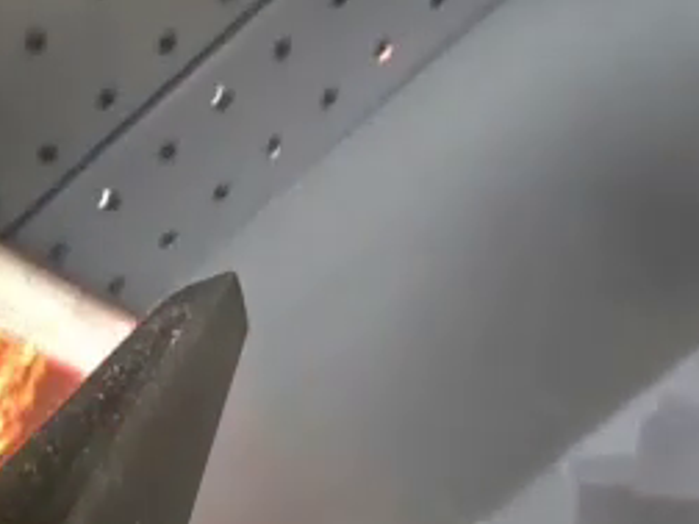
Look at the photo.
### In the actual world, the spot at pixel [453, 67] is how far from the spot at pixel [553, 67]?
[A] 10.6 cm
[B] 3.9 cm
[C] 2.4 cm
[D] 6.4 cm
B

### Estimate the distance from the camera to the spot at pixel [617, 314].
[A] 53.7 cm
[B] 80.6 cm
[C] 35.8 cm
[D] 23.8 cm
D

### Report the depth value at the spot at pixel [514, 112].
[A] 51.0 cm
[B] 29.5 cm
B

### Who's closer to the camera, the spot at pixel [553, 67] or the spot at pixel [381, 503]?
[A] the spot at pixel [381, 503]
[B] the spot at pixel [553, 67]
A

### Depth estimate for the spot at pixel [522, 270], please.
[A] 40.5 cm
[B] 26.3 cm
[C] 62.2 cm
B

